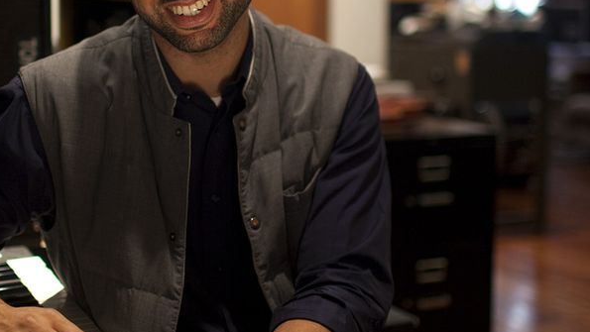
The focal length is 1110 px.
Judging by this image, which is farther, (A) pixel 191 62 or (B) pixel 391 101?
(B) pixel 391 101

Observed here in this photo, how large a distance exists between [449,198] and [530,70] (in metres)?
2.52

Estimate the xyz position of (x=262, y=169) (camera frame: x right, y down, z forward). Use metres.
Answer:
(-0.05, 0.01, 1.74)

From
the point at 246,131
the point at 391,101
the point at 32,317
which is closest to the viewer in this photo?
the point at 32,317

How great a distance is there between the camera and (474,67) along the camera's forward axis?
589 cm

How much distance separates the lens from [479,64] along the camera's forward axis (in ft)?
19.4

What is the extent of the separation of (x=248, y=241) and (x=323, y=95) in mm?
264

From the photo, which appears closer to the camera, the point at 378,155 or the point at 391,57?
the point at 378,155

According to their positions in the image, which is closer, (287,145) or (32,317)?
(32,317)

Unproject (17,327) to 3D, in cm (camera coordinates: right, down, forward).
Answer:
(-35, 20, 137)

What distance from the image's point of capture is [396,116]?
3.68 m

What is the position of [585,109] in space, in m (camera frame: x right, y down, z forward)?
(2.00, -0.39, 7.91)

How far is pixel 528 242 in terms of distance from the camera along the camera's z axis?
5577mm

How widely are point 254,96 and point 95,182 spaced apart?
0.29m

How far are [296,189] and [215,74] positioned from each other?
0.23m

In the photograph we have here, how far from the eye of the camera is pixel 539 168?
5723mm

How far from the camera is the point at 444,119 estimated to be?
4.12 m

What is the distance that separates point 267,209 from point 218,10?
32 centimetres

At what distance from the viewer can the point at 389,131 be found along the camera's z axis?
366 cm

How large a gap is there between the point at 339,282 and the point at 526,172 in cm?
500

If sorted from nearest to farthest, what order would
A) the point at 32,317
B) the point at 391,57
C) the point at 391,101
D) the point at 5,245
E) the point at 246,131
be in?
the point at 32,317 < the point at 246,131 < the point at 5,245 < the point at 391,101 < the point at 391,57

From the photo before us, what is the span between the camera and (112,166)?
1.74m

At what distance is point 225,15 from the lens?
1710mm
